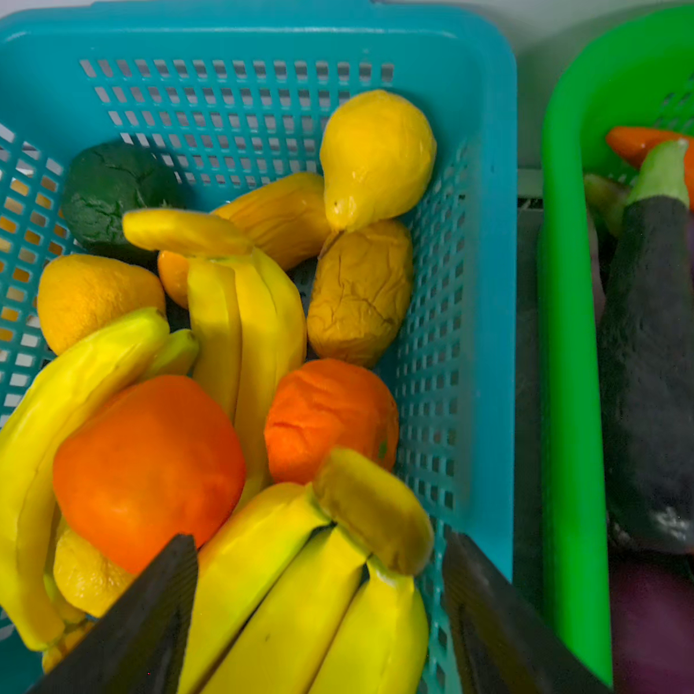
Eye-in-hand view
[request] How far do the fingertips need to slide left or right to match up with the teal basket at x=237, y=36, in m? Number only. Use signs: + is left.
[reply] 0.035
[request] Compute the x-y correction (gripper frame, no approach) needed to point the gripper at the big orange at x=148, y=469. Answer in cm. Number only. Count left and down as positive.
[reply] [6.2, 2.2]
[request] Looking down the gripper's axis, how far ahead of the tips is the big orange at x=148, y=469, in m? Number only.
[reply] 0.049
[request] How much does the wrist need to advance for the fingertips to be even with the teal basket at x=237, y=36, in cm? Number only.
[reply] 16.1
